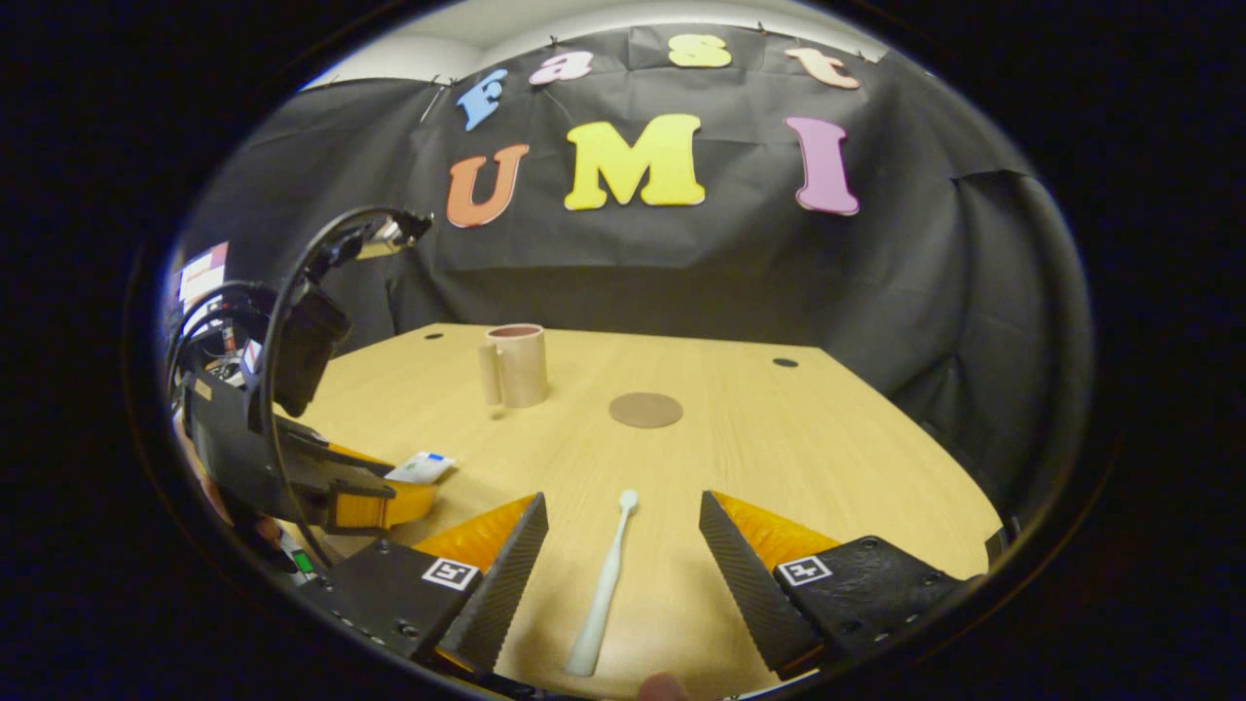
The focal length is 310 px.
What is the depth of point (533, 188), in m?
0.746
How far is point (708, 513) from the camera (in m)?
0.130
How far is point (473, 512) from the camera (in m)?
0.207
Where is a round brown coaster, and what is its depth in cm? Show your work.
Position in the image: (646, 410)
Endpoints: (609, 409), (681, 409)
Apparent size = 681 − 609 = 72 px
True size ≈ 9.4 cm
Depth = focal length × true size ÷ apparent size = 310 × 9.4 ÷ 72 = 40.5 cm
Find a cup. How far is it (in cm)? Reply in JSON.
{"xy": [512, 351], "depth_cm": 36.2}
